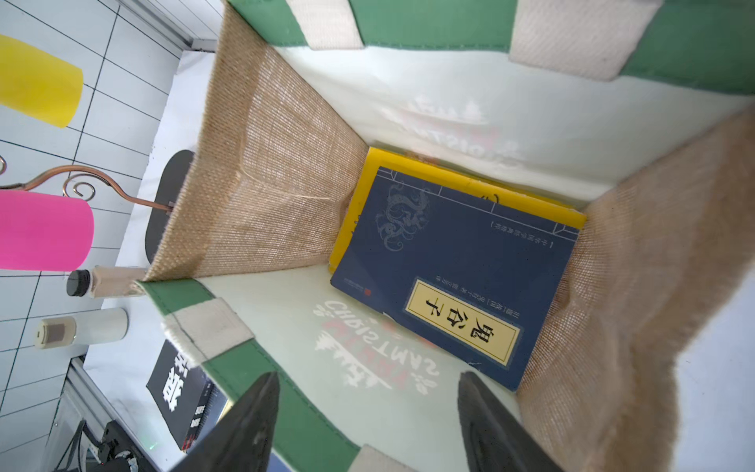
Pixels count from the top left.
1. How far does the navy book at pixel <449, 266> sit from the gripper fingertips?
It measures 17.3 centimeters.
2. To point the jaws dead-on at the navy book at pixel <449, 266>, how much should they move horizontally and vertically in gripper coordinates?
You'd move 7.6 centimeters right and 4.7 centimeters down.
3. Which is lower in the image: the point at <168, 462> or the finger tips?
In the image, the point at <168, 462> appears lower than the finger tips.
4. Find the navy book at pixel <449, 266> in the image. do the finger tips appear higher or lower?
In the image, the finger tips appear lower than the navy book at pixel <449, 266>.
